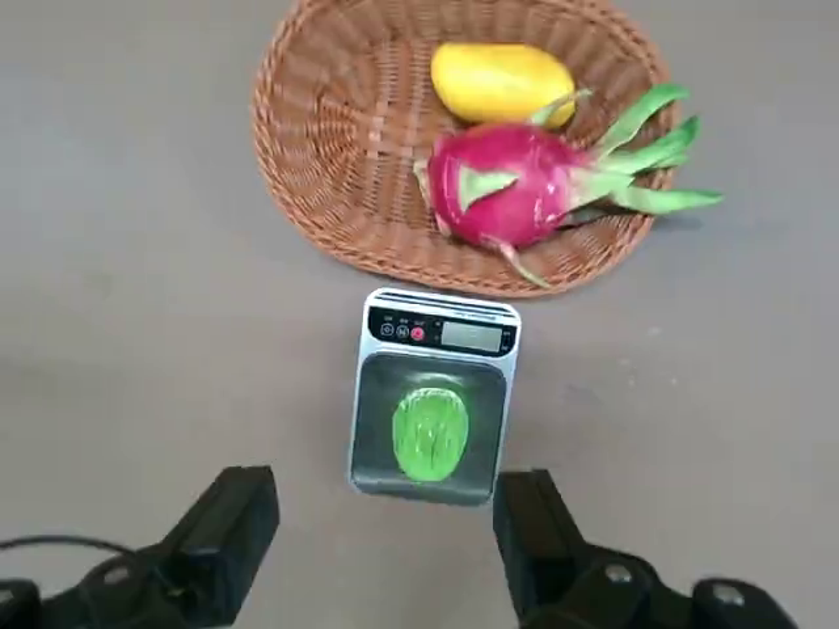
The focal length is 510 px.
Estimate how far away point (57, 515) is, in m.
0.547
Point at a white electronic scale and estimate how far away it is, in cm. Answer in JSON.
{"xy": [374, 433], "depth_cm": 48.4}
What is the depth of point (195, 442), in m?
0.526
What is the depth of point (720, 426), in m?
0.491
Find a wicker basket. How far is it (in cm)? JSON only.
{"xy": [334, 157], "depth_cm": 47.1}
